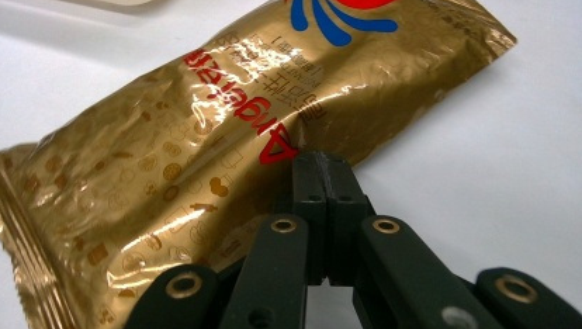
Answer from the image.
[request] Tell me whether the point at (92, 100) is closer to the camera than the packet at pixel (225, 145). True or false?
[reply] False.
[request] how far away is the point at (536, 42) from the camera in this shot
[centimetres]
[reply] 13.5 centimetres.
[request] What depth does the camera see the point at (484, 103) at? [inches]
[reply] 4.9 inches.
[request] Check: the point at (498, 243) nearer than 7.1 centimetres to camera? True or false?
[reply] False.
